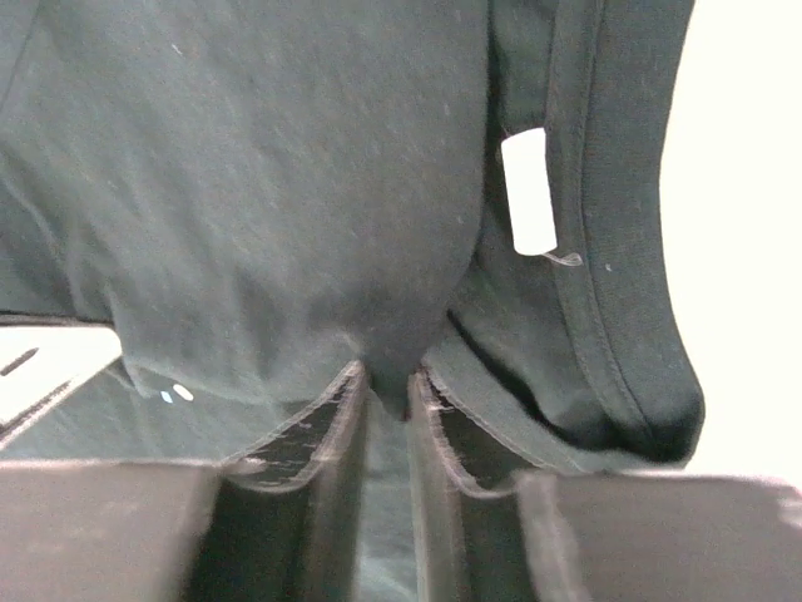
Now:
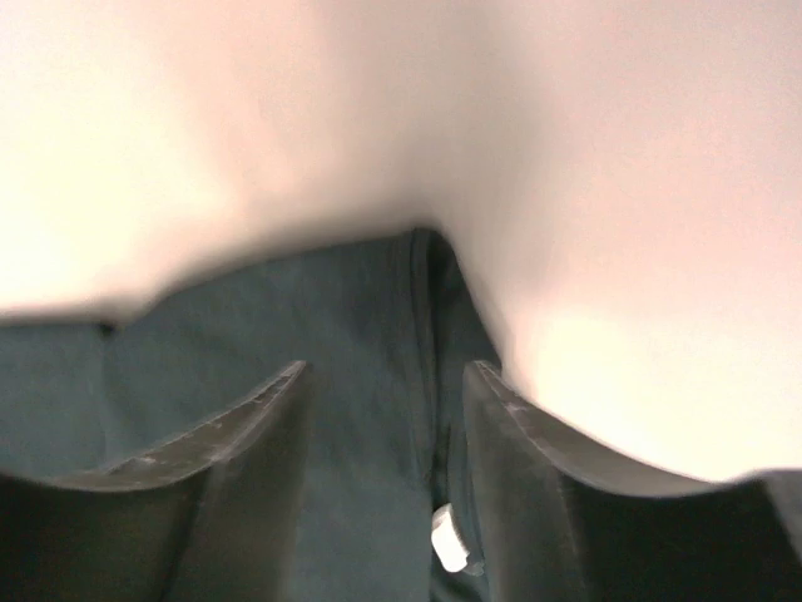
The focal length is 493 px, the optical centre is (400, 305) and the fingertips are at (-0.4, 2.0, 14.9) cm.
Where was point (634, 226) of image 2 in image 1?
out of view
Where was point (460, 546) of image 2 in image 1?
[550, 213]
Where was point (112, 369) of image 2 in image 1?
out of view
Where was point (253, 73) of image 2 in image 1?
out of view
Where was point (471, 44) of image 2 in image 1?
out of view
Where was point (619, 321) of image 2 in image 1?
out of view
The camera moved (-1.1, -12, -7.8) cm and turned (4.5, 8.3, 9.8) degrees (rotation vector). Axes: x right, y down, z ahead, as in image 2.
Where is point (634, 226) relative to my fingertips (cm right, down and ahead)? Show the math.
In image 1: out of view, so can't triangulate
Depth ~ 15.1 cm
Right of the camera = (x - centre x) * depth / focal length = (634 - 400) * 15.1 / 493 = 7.2 cm
Down from the camera = (y - centre y) * depth / focal length = (226 - 305) * 15.1 / 493 = -2.4 cm
From the fingertips = (right, down, depth) - fingertips = (7.2, -2.4, 15.1) - (-0.4, 2.0, 14.9) = (7.6, -4.4, 0.2) cm
Is that point where the fingertips would close? no
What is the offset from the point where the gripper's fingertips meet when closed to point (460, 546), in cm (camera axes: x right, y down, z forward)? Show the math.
In image 1: (550, 213)
Lens distortion: small
With the camera's turn undone = (550, 213) rotated by (-4.5, -8.3, -9.8) degrees = (460, 237)
Disparity in y = 237 - 546 = -309 px
Pixels from centre = 237 - 305 = -68 px
Depth = (focal length * move down - pixels from centre * move ahead) / disparity = (493 * (-12) - (-68) * (-7.8)) / (-309) = (-5916 - 530.4) / (-309) = -6446.4 / (-309) = 20.9 cm
Right of the camera = (x - centre x) * depth / focal length = (460 - 400) * 20.9 / 493 = 2.5 cm
Down from the camera = (y - centre y) * depth / focal length = (546 - 305) * 20.9 / 493 = 10.2 cm
From the fingertips = (right, down, depth) - fingertips = (2.5, 10.2, 20.9) - (-0.4, 2.0, 14.9) = (2.9, 8.2, 6.0) cm
Is that point where the fingertips would close? no
